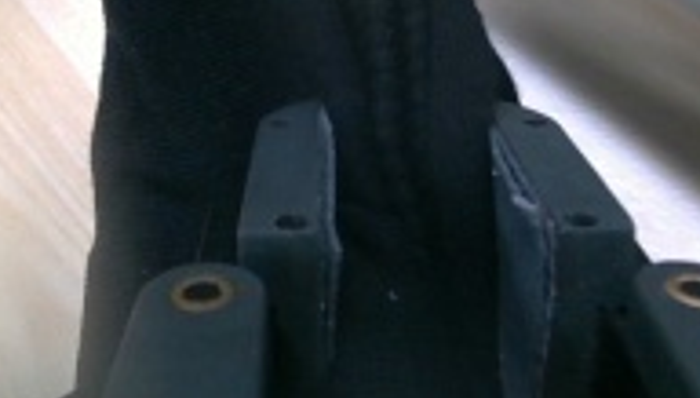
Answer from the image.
What distance is the black cloth at (289, 27) from the camera at? -> The black cloth at (289, 27) has a depth from the camera of 10 centimeters.
Distance of the surface at (326, 52) from the lens? -> The camera sees the surface at (326, 52) at a depth of 10 centimeters.
In this picture, how far from the camera is the surface at (235, 96)? -> The surface at (235, 96) lies at roughly 10 centimeters from the camera.
Tell me if the surface at (209, 304) is nearer to the camera than 9.6 centimeters. -> yes
What's the distance from my viewpoint to the surface at (173, 41)? -> The depth of the surface at (173, 41) is 10 centimeters.
Compare the depth of the surface at (570, 261) and the surface at (202, 177). Which is farther? -> Given the surface at (570, 261) and the surface at (202, 177), the farther one from the lens is the surface at (202, 177).
How long would a straight line from the surface at (650, 217) to the surface at (173, 41) be? -> The actual distance between the surface at (650, 217) and the surface at (173, 41) is close to 9 centimeters.
camera to the surface at (650, 217) distance pls -> The camera depth at the surface at (650, 217) is 14 centimeters.
